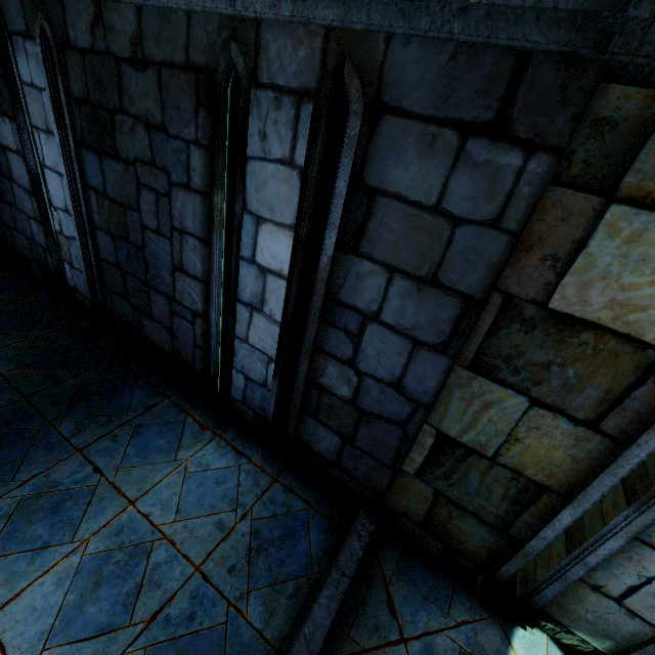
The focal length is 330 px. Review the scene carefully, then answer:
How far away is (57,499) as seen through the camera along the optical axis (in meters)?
3.03

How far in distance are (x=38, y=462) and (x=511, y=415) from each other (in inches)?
172

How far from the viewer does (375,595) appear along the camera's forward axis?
9.55 feet

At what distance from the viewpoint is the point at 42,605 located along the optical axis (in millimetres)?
2430

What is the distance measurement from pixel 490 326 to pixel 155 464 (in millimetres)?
3530

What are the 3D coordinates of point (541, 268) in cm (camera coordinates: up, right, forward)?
(35, 127, 194)

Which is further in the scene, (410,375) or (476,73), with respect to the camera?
(410,375)

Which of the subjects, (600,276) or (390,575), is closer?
(600,276)

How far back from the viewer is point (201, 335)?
3.94 metres

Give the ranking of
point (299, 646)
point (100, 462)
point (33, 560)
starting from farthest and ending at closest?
1. point (100, 462)
2. point (33, 560)
3. point (299, 646)

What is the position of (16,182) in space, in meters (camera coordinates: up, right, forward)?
(2.21, -4.73, 4.99)

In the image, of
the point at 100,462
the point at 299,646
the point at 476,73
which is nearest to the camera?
the point at 476,73

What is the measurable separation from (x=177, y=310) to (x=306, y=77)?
2.88 m

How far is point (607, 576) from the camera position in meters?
2.43

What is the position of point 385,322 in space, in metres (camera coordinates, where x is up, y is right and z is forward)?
(0.04, 0.45, 2.58)

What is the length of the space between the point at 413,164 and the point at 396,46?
631 mm

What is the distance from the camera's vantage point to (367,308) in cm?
261

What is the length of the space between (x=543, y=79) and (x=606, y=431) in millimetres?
2061

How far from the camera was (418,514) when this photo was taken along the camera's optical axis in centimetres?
320

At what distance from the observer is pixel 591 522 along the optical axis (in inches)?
97.3

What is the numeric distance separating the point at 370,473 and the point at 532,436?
1.57m

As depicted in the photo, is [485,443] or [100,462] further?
[100,462]

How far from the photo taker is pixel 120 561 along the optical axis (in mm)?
2742
